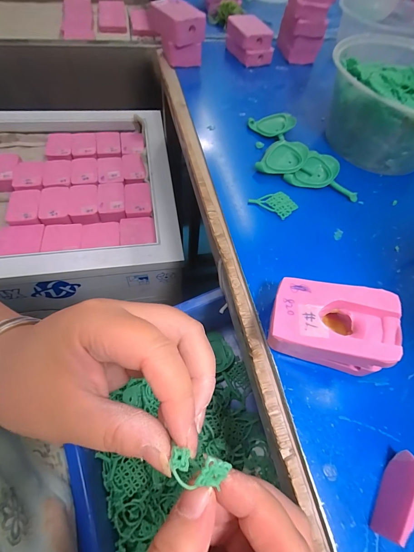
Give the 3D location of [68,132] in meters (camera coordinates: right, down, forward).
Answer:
(-0.287, -0.298, 0.572)

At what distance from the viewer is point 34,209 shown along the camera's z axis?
454 millimetres

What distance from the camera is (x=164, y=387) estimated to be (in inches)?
4.29

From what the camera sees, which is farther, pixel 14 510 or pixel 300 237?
pixel 300 237

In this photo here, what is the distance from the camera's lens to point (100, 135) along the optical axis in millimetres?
586

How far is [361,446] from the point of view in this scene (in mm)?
166

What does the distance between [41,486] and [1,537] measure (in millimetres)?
46

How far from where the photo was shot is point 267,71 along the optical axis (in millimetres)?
407

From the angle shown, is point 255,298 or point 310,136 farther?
point 310,136

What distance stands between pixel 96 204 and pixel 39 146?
23.6 cm

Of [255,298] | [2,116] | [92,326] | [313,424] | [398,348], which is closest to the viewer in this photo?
[92,326]

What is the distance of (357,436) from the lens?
16.9cm

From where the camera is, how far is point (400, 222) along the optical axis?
0.268m

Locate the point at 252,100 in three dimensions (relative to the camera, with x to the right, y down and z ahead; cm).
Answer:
(5.9, -23.1, 36.3)

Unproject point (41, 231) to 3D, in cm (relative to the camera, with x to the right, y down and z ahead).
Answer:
(-27.0, -7.2, 44.9)

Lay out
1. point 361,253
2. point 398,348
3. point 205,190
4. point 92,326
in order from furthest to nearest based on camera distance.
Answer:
point 205,190 → point 361,253 → point 398,348 → point 92,326

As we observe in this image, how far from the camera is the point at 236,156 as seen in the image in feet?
0.998

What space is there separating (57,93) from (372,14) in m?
0.744

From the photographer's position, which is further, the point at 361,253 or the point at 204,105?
the point at 204,105

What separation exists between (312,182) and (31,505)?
1.160 ft

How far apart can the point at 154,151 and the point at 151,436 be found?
52.4 centimetres

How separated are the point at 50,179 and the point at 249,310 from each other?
18.04 inches

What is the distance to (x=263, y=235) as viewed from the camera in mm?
243
